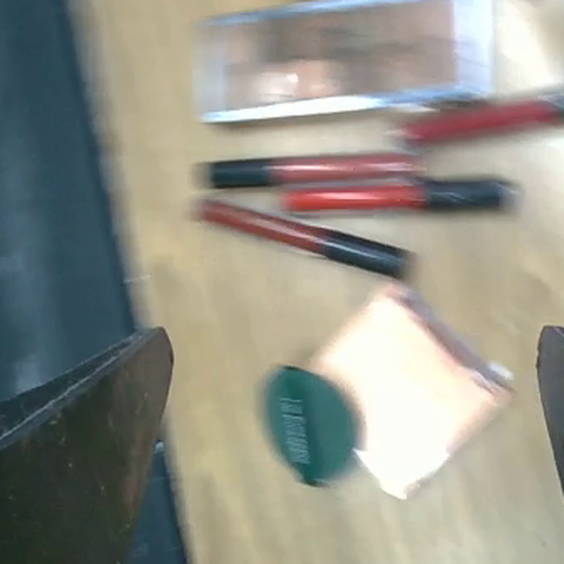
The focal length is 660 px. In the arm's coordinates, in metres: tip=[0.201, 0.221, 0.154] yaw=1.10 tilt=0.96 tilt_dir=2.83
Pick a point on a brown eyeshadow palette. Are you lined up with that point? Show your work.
Brown eyeshadow palette: pixel (400, 47)
Spot straight below the gripper: (436, 324)
Offset right in the picture ≈ -0.012 m
Offset up in the picture ≈ 0.122 m
Picture right, in the arm's axes = (cos(yaw), sin(yaw)) = (cos(1.10), sin(1.10)) = (0.454, 0.891)
Picture up, in the arm's axes = (-sin(yaw), cos(yaw)) = (-0.891, 0.454)
Move = offset right × picture right + offset up × picture up = -0.012 × (0.454, 0.891) + 0.122 × (-0.891, 0.454) = (-0.114, 0.045) m
New position = tip + move = (0.201, 0.221) + (-0.114, 0.045) = (0.087, 0.266) m
Distance to move = √((-0.114)² + 0.045²) = 0.123 m
Lined up (within 0.02 m)? 0.123 ≥ 0.02, so no
